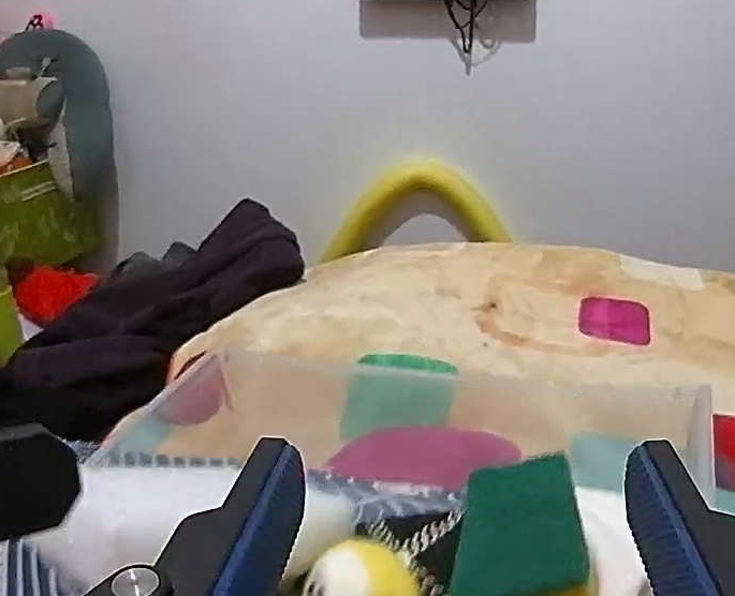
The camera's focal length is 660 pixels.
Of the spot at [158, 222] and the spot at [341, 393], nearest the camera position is the spot at [341, 393].
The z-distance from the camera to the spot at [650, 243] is one hundred forty-eight centimetres.
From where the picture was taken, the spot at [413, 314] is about seventy centimetres away.
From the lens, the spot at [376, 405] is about thirty-three centimetres away.
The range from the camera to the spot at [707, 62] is one hundred twenty-eight centimetres.
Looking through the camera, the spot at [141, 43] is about one hundred sixty-four centimetres away.
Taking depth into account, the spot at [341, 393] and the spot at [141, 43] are one hundred sixty-one centimetres apart.
